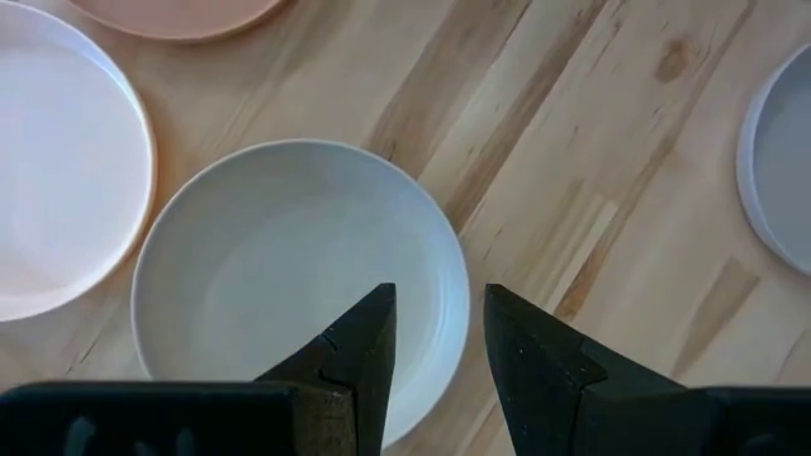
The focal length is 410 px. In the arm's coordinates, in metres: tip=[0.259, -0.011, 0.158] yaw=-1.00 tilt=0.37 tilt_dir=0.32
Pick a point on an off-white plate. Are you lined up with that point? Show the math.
Off-white plate: at (776, 131)
Going straight down, the gripper lands at: (400, 263)
Error right in the picture ≈ 0.279 m
Error up in the picture ≈ 0.096 m
Picture right, in the arm's axes = (cos(yaw), sin(yaw)) = (cos(-1.00), sin(-1.00)) = (0.540, -0.841)
Picture up, in the arm's axes = (-sin(yaw), cos(yaw)) = (0.841, 0.540)
Move = error right × picture right + error up × picture up = 0.279 × (0.540, -0.841) + 0.096 × (0.841, 0.540) = (0.231, -0.183) m
Target = tip + move = (0.259, -0.011) + (0.231, -0.183) = (0.490, -0.194) m
Distance to move = √(0.231² + (-0.183)²) = 0.295 m
Lined up (within 0.02 m)? 0.295 ≥ 0.02, so no
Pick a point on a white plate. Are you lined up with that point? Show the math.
White plate: at (302, 223)
Going straight down, the gripper lands at: (400, 263)
Error right in the picture ≈ -0.066 m
Error up in the picture ≈ 0.027 m
Picture right, in the arm's axes = (cos(yaw), sin(yaw)) = (cos(-1.00), sin(-1.00)) = (0.540, -0.841)
Picture up, in the arm's axes = (-sin(yaw), cos(yaw)) = (0.841, 0.540)
Move = error right × picture right + error up × picture up = -0.066 × (0.540, -0.841) + 0.027 × (0.841, 0.540) = (-0.013, 0.070) m
Target = tip + move = (0.259, -0.011) + (-0.013, 0.070) = (0.246, 0.059) m
Distance to move = √((-0.013)² + 0.070²) = 0.071 m
Lined up (within 0.02 m)? 0.071 ≥ 0.02, so no
